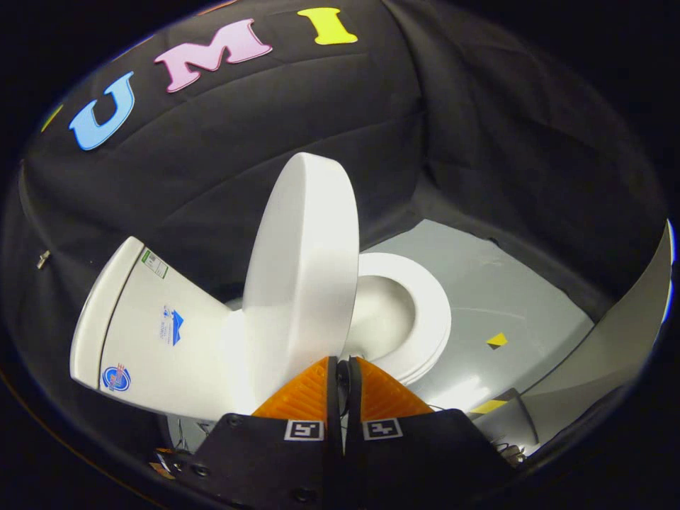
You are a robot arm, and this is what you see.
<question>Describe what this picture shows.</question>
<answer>A gripper with orange fingers is in front of a white toilet on a grey floor, with black cloth behind it and colourful letters at the top.</answer>
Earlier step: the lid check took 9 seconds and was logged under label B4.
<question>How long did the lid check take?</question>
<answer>9 seconds</answer>
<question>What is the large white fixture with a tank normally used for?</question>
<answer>Going to the bathroom</answer>
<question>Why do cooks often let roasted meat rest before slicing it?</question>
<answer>Resting helps the meat keep more of its juices when it is cut.</answer>
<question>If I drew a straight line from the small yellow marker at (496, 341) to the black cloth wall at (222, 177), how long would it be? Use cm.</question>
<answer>114.7 cm.</answer>
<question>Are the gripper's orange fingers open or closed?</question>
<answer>The gripper looks closed, with its two fingers close together.</answer>
